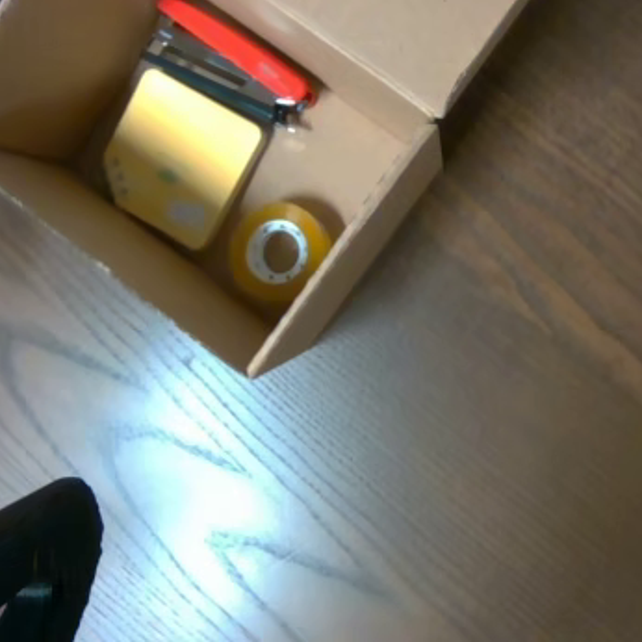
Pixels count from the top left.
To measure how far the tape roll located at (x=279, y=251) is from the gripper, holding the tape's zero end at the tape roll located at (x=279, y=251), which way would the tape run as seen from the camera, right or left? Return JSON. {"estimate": "right"}
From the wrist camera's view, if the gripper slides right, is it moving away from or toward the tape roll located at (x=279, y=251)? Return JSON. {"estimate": "away from"}
